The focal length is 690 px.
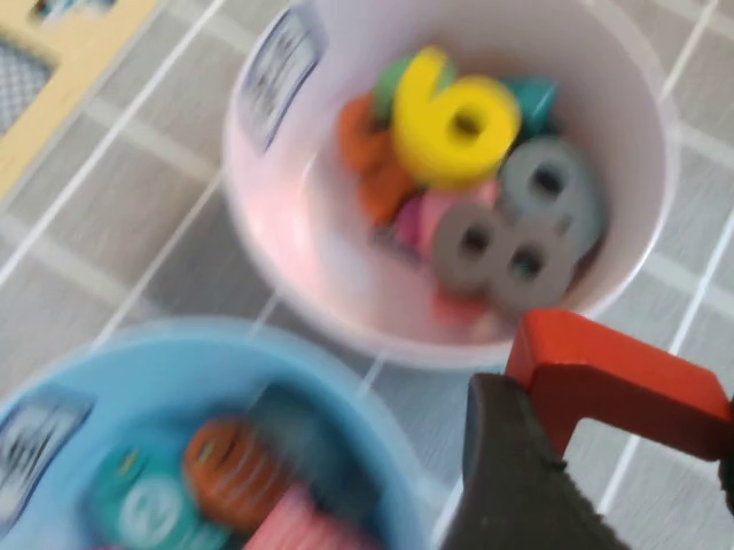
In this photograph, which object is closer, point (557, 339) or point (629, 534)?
point (557, 339)

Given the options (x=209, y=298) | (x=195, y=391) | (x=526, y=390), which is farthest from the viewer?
(x=209, y=298)

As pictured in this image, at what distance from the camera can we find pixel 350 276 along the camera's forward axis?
21.7 cm

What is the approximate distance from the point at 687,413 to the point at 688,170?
162 millimetres

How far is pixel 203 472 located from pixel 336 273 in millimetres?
72

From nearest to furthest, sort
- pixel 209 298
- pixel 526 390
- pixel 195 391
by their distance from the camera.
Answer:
pixel 526 390
pixel 195 391
pixel 209 298

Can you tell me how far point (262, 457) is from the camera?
17.8 centimetres

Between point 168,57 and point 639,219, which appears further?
point 168,57

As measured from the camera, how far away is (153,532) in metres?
0.178

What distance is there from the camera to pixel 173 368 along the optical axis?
16.7 cm

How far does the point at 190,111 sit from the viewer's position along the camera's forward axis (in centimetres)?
24.1

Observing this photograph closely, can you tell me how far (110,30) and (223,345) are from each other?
14.8 cm

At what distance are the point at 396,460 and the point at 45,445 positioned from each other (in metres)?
0.084

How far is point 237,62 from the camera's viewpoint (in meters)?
0.248

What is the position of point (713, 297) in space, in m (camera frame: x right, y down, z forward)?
(0.116, 0.005, 0.230)

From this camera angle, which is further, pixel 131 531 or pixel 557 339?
pixel 131 531

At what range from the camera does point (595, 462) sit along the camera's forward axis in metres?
0.211

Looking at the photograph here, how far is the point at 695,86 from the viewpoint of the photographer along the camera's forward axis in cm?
25.6

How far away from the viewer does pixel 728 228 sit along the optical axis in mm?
238

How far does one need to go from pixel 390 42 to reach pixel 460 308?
0.087m

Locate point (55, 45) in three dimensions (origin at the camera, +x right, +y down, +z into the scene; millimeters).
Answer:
(-105, -83, 242)

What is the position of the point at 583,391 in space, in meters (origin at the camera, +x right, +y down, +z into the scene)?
(0.034, 0.017, 0.108)

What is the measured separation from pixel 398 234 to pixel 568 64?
6.9 centimetres
